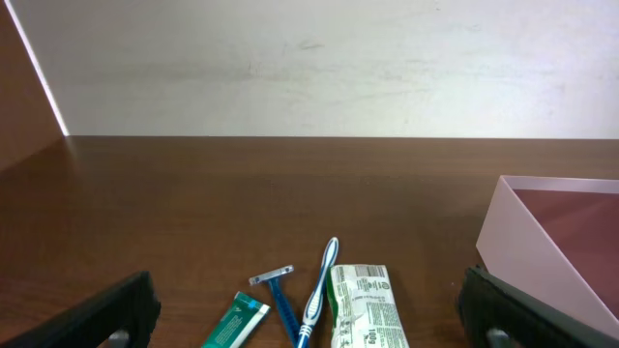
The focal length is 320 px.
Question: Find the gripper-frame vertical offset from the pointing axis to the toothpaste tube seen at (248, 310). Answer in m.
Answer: 0.157 down

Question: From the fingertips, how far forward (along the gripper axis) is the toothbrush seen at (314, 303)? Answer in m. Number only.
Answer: 0.129

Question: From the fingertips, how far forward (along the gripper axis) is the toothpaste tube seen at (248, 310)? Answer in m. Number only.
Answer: 0.124

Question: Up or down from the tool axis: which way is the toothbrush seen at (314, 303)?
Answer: down

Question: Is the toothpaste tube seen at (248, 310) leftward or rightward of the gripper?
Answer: left

